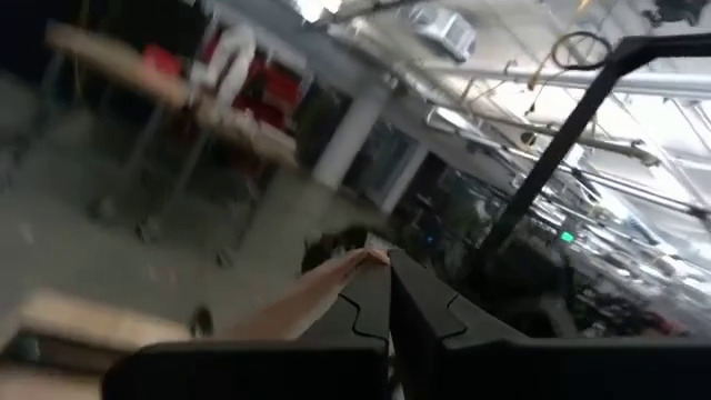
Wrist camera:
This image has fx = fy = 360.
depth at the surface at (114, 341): 2.3 feet
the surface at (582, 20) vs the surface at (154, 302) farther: the surface at (582, 20)
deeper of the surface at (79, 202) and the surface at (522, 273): the surface at (79, 202)
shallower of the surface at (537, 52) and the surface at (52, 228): the surface at (52, 228)
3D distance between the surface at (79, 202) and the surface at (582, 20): 13.5 feet
